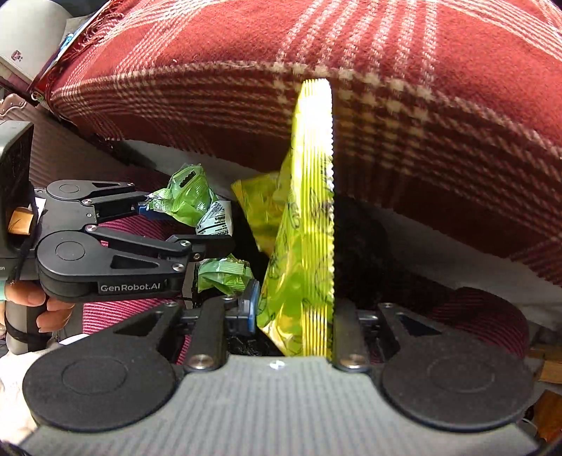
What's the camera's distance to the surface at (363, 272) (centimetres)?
33.8 centimetres
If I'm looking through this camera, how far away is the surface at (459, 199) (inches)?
5.6 inches
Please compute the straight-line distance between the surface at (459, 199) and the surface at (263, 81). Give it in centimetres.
14.6 centimetres
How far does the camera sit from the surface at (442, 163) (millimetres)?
125 millimetres
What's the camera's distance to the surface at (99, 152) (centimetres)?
66.6 centimetres
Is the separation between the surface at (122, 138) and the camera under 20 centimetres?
no
